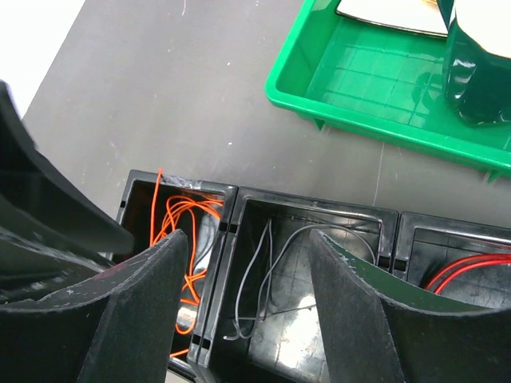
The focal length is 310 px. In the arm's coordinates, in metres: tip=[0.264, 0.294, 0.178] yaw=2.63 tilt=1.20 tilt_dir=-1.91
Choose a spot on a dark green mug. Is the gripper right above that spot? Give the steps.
Dark green mug: pixel (476, 75)
Where the gripper would land: (316, 262)
Gap right in the image ≈ 0.126 m
Gap up in the image ≈ 0.105 m
Image right, in the arm's axes = (cos(yaw), sin(yaw)) = (cos(2.63), sin(2.63)) = (-0.872, 0.490)
Image up, in the arm's axes = (-sin(yaw), cos(yaw)) = (-0.490, -0.872)
Move = gap right × image right + gap up × image up = 0.126 × (-0.872, 0.490) + 0.105 × (-0.490, -0.872) = (-0.161, -0.030) m
Target = tip + move = (0.264, 0.294) + (-0.161, -0.030) = (0.103, 0.264) m
Distance to move = √((-0.161)² + (-0.030)²) = 0.164 m
Lined up (within 0.02 m)? 0.164 ≥ 0.02, so no
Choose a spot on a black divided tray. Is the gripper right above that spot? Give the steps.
Black divided tray: pixel (284, 351)
Where the gripper would land: (316, 262)
Gap right in the image ≈ -0.033 m
Gap up in the image ≈ -0.080 m
Image right, in the arm's axes = (cos(yaw), sin(yaw)) = (cos(2.63), sin(2.63)) = (-0.872, 0.490)
Image up, in the arm's axes = (-sin(yaw), cos(yaw)) = (-0.490, -0.872)
Move = gap right × image right + gap up × image up = -0.033 × (-0.872, 0.490) + (-0.080) × (-0.490, -0.872) = (0.068, 0.054) m
Target = tip + move = (0.264, 0.294) + (0.068, 0.054) = (0.332, 0.348) m
Distance to move = √(0.068² + 0.054²) = 0.087 m
Lined up (within 0.02 m)? 0.087 ≥ 0.02, so no
